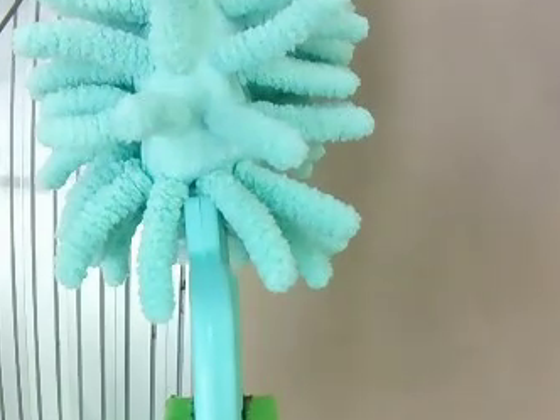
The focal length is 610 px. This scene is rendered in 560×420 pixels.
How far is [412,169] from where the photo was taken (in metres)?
0.36

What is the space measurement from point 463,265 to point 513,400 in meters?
0.09

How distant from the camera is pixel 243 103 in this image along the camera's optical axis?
10.8cm

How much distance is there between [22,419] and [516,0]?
66.3 centimetres

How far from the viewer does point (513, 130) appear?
0.34 meters

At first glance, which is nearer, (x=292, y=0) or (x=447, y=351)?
(x=292, y=0)

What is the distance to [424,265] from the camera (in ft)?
1.18

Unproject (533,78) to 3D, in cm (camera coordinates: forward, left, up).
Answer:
(33.0, -14.8, 7.8)

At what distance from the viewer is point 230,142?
10.6cm

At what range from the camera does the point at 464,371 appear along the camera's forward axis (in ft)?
1.17

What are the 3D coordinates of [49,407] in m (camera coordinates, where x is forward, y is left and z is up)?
(0.633, 0.261, -0.223)

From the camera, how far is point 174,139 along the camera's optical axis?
0.342ft

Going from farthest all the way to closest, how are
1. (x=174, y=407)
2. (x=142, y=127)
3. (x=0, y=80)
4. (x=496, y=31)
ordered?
(x=0, y=80), (x=496, y=31), (x=174, y=407), (x=142, y=127)

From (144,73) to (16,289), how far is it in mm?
597

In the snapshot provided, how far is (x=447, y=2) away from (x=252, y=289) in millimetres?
217

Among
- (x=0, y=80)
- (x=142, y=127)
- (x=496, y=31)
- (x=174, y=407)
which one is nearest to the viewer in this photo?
(x=142, y=127)

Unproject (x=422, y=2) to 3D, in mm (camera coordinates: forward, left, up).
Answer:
(344, -86, 124)

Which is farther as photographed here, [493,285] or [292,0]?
[493,285]

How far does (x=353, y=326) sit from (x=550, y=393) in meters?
0.13

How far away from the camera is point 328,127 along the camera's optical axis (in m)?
0.12

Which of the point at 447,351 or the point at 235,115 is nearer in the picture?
the point at 235,115

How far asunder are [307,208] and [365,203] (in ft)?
0.84

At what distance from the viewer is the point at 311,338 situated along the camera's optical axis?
38.3cm
